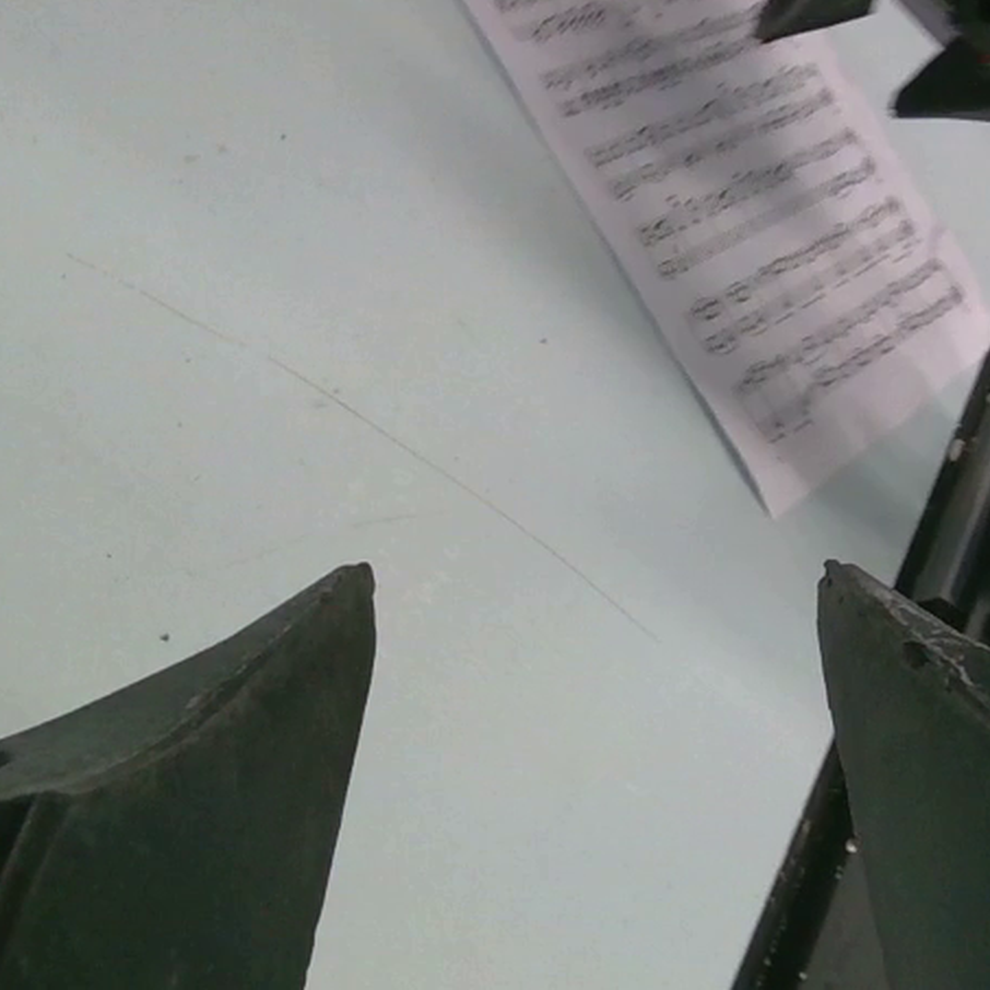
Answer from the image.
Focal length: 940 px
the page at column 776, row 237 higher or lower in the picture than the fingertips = higher
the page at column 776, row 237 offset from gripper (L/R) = 8.5 cm right
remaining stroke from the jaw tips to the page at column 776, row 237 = 30.8 cm
